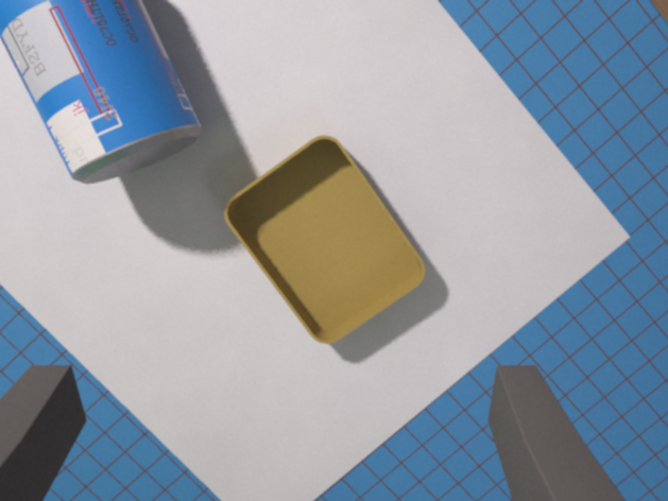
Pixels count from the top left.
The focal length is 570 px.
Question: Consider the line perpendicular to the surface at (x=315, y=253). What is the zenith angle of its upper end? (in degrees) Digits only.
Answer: 0

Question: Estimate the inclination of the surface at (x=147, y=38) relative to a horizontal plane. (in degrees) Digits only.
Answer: 71

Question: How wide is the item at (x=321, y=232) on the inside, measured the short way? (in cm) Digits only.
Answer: 7.9

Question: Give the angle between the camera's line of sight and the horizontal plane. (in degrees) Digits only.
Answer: 81

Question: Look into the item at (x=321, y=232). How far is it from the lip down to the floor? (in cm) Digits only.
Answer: 2.2

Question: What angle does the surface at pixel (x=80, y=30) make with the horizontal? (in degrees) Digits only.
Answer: 18

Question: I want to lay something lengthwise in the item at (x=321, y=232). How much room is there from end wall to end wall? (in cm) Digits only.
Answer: 10.4

